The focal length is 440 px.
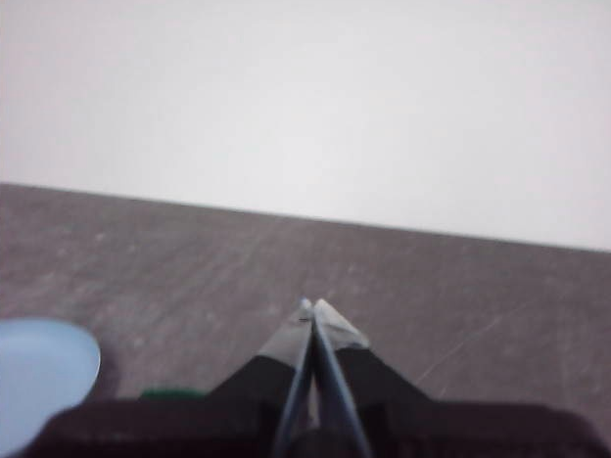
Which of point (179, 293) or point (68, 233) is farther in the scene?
point (68, 233)

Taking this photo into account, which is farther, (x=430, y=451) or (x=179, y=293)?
(x=179, y=293)

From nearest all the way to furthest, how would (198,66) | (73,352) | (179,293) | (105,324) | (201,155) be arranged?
(73,352) → (105,324) → (179,293) → (198,66) → (201,155)

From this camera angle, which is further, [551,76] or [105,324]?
[551,76]

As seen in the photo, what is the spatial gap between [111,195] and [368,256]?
0.578 metres

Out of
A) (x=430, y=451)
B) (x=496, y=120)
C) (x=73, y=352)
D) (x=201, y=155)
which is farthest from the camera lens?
(x=201, y=155)

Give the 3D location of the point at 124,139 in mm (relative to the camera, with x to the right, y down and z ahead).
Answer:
(-360, -179, 892)

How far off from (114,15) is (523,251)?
32.75 inches

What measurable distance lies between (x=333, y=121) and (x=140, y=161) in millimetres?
405

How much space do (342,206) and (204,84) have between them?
33.9 centimetres

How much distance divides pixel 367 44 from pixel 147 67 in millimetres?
404

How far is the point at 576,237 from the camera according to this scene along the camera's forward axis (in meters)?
0.773

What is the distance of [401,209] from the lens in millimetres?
824

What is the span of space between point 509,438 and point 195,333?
494 mm

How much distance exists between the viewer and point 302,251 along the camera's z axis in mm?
730

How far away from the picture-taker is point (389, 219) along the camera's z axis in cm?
83.7

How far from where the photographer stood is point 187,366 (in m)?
0.461

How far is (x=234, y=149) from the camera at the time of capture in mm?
849

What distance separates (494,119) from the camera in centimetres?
72.8

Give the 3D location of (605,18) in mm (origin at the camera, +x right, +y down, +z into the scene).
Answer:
(443, -312, 641)

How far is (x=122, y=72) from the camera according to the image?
83.7 centimetres

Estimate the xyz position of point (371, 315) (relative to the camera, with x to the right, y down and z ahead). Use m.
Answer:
(0.084, 0.110, 0.557)

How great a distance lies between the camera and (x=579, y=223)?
763 mm
